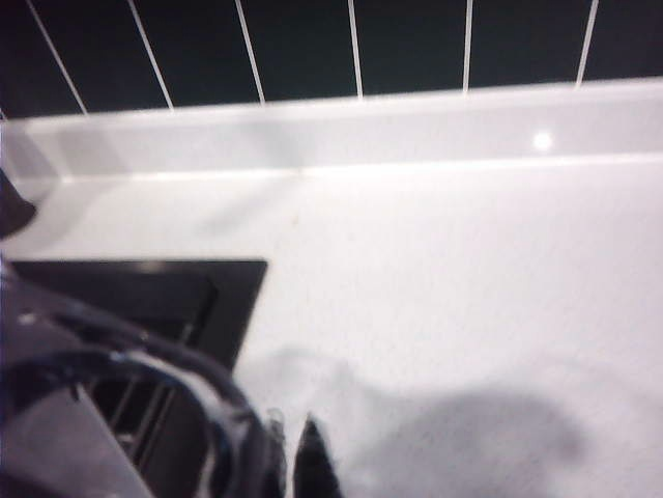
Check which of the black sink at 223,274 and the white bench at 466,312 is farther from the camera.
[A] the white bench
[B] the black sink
B
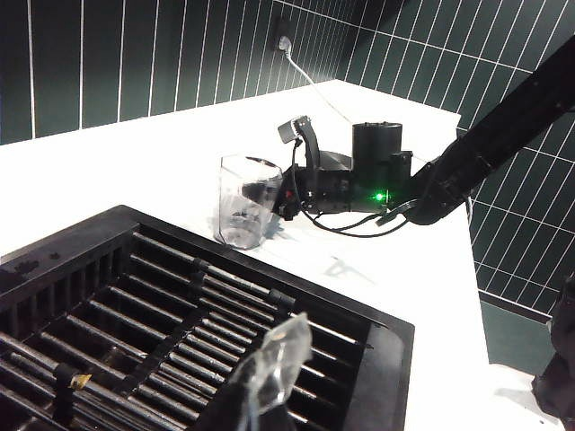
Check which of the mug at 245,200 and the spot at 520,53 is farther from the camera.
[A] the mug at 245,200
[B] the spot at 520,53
B
